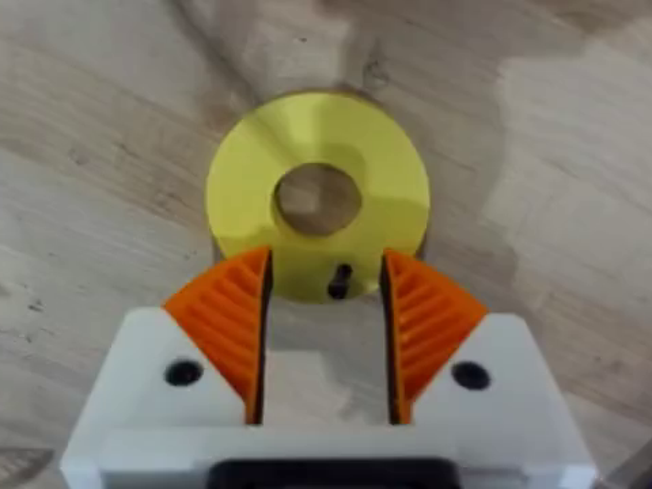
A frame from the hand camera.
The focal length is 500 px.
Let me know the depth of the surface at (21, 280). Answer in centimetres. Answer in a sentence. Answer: The estimated depth of the surface at (21, 280) from the camera is 23.2 cm.
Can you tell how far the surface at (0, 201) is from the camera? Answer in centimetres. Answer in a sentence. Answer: From the lens, the surface at (0, 201) is about 21.6 cm away.
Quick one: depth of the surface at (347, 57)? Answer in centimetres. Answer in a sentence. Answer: The surface at (347, 57) has a depth from the camera of 18.8 cm.
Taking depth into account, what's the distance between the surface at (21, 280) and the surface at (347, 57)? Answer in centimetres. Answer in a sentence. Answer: From the surface at (21, 280) to the surface at (347, 57) it is 18.2 cm.
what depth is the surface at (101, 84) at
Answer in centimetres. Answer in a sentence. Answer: The surface at (101, 84) sits 19.4 cm from the camera.
